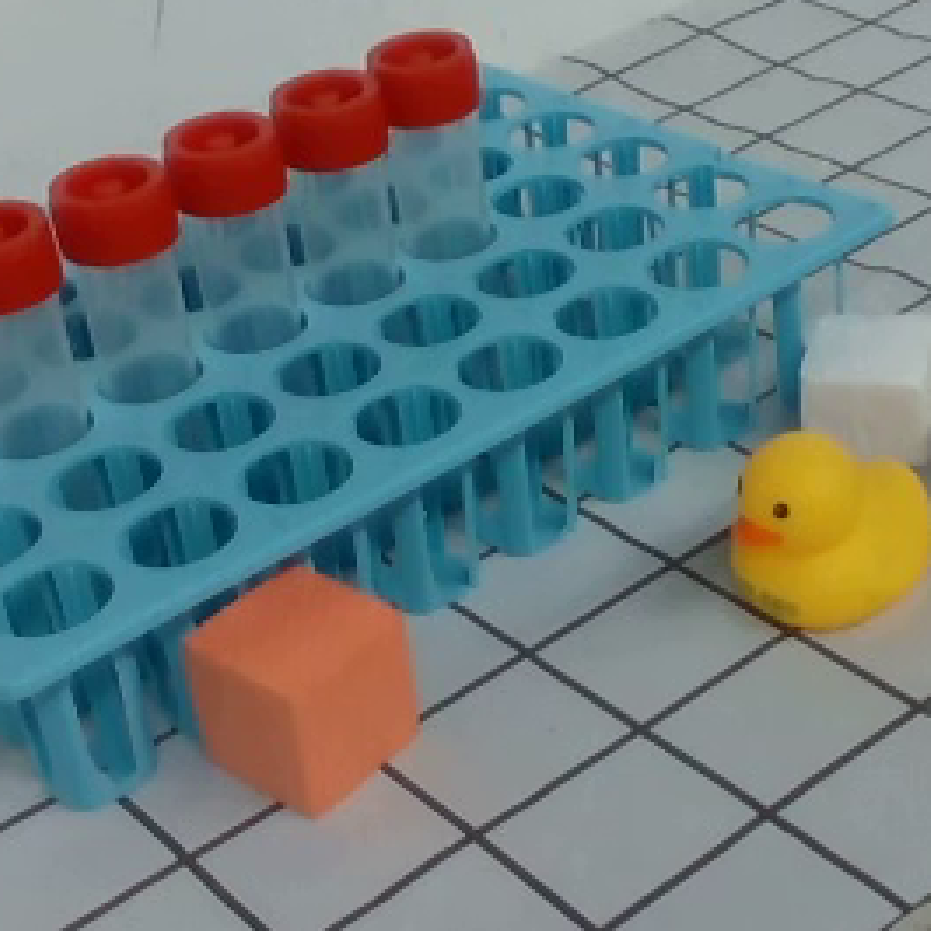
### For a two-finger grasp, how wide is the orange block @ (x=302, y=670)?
52 millimeters.

